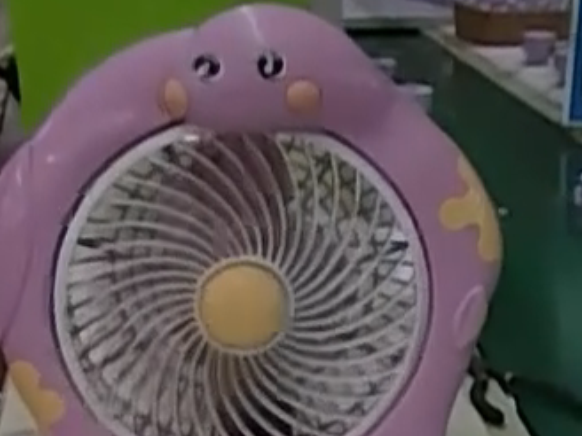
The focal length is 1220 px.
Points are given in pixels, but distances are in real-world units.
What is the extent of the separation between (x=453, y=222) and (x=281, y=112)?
10.5cm

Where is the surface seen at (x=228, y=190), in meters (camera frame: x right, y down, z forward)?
(-0.032, -0.014, 0.643)

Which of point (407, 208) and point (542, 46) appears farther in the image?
point (542, 46)

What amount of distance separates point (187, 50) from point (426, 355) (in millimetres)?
197

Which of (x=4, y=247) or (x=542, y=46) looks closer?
(x=4, y=247)

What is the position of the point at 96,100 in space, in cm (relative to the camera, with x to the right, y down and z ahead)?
(-9.6, -5.9, 62.6)

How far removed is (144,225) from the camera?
64.1cm

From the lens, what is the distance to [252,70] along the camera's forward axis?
24.59 inches

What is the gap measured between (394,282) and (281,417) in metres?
0.10

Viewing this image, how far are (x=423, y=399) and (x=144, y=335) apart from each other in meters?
0.16

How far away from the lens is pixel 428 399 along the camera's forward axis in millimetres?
625

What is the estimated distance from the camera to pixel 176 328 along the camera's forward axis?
66.2cm

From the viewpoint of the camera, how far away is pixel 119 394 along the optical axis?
69.9 cm

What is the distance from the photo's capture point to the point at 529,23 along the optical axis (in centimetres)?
224.0

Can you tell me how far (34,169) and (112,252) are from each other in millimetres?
59

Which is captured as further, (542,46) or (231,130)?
(542,46)

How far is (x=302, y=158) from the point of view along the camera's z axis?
0.70 metres

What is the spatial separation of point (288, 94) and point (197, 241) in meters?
0.09

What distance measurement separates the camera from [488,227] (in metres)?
0.63

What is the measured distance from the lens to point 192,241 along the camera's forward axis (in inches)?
25.06

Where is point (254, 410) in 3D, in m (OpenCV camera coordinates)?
(-0.019, 0.104, 0.664)
